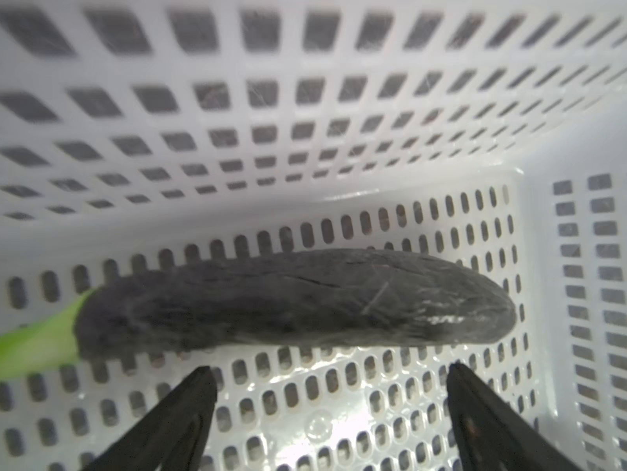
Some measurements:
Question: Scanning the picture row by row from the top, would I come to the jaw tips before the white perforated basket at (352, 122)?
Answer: no

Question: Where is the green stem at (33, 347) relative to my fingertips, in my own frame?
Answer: left 0.097 metres, up 0.016 metres, forward 0.003 metres

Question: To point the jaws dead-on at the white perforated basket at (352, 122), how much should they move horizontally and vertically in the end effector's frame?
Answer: right 0.008 metres, up 0.080 metres

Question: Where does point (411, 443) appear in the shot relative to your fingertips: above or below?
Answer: below

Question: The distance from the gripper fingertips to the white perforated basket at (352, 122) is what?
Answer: 0.082 metres

